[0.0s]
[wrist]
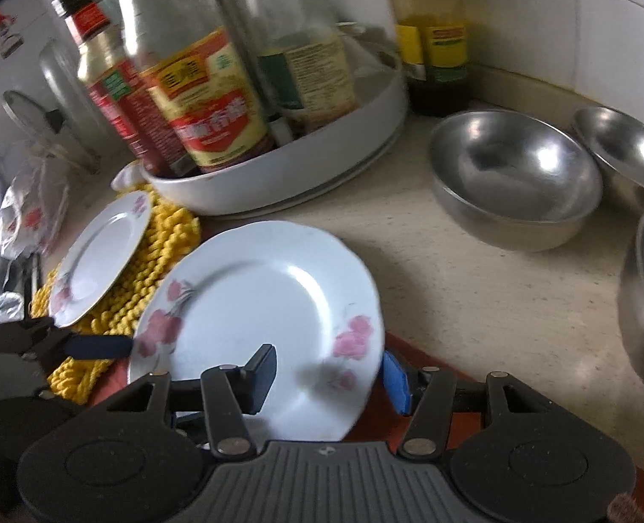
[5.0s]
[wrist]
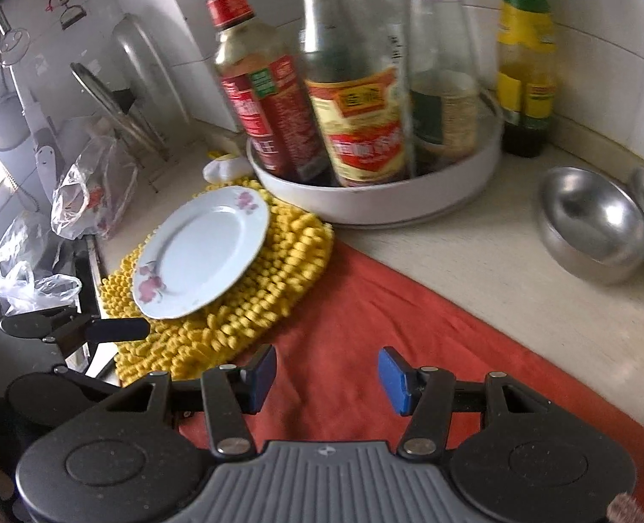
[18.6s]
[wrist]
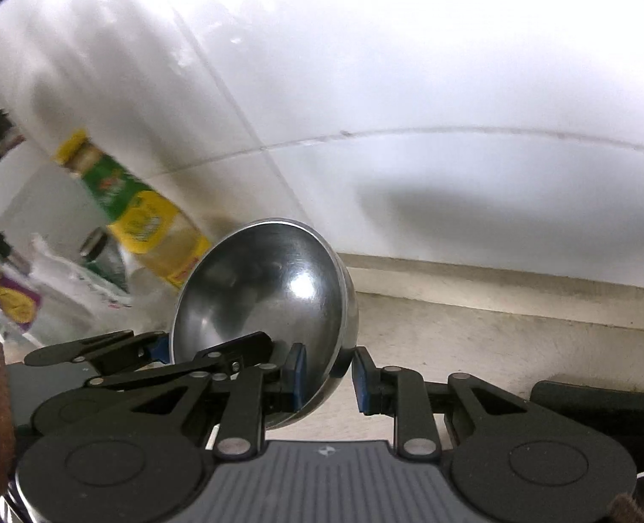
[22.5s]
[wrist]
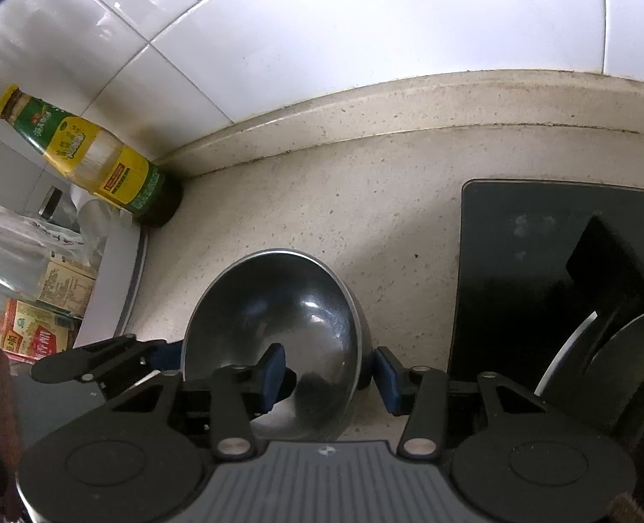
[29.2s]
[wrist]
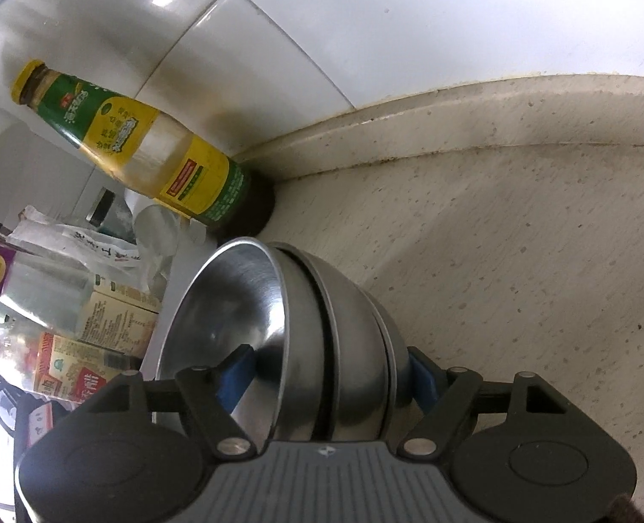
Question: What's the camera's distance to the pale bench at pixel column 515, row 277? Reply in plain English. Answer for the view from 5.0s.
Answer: Approximately 9.0 inches.

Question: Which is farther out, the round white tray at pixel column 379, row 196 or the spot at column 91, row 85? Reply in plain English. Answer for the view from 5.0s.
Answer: Looks like the spot at column 91, row 85.

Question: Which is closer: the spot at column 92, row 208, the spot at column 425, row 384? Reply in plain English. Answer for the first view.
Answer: the spot at column 425, row 384

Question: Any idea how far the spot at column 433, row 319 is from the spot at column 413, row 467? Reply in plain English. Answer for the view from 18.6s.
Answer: Looks like 9.8 inches.

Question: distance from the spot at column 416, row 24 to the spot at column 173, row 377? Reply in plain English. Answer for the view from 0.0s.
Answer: ~13.3 inches

